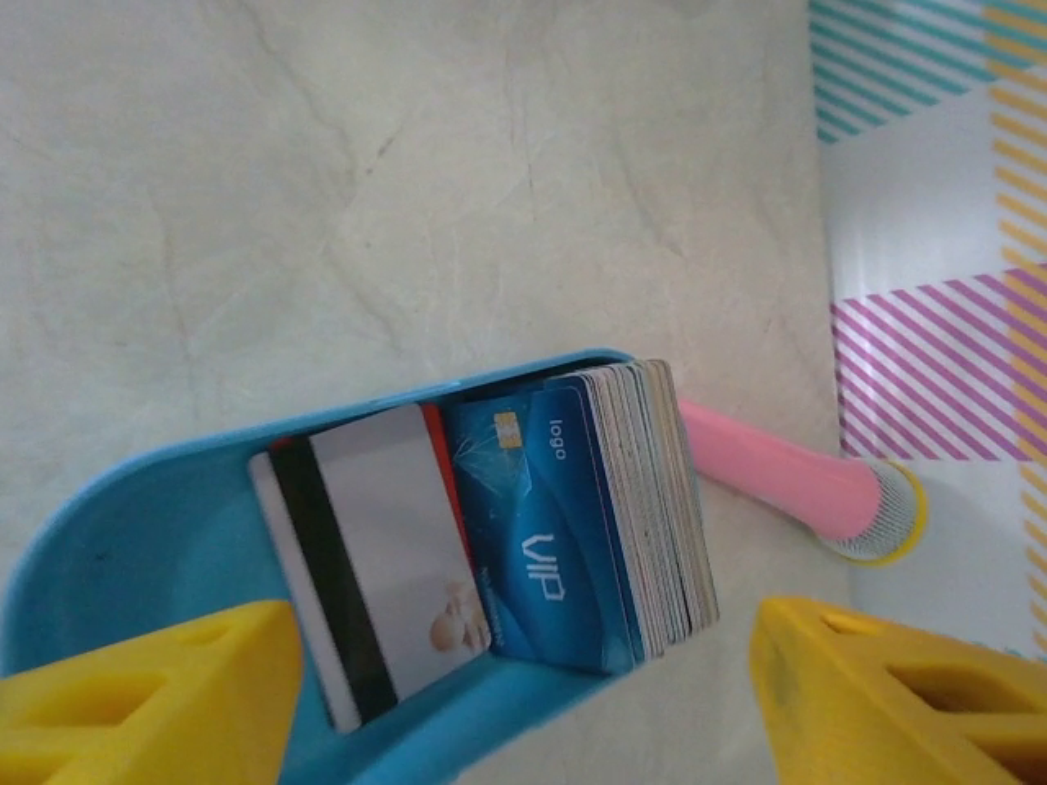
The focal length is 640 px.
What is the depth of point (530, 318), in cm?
24.1
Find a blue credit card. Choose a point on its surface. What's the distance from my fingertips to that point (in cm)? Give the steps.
Where the fingertips would meet: at (526, 637), depth ≈ 9.3 cm
Blue credit card: at (525, 453), depth ≈ 19.3 cm
Ahead = object depth - fingertip depth = 19.3 - 9.3 = 10.0 cm
Right of the fingertips ≈ 0.1 cm
Down from the fingertips ≈ -1.7 cm
Distance = √(ahead² + right² + down²) = √(10.0² + 0.1² + (-1.7)²) = 10.1 cm
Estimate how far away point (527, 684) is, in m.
0.198
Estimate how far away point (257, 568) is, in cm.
17.8
